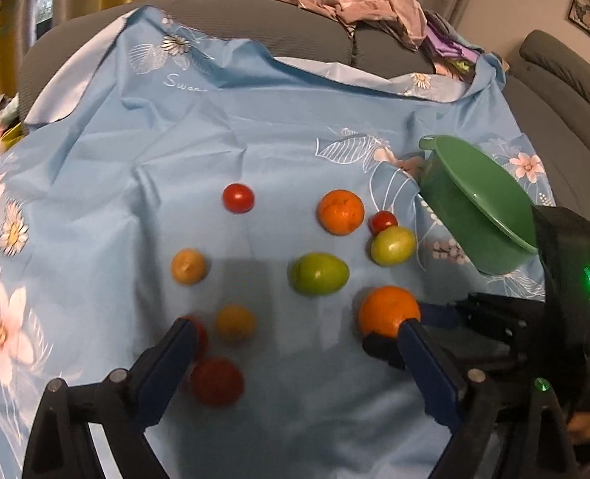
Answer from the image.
Farther one, the point at [360, 251] or the point at [407, 304]?
Answer:
The point at [360, 251]
So which is further, the point at [471, 203] or the point at [245, 380]?
Answer:
The point at [471, 203]
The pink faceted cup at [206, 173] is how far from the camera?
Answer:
Can't see any pink faceted cup
Where in the image can you see any small red tomatoes?
Answer:
[217, 381]
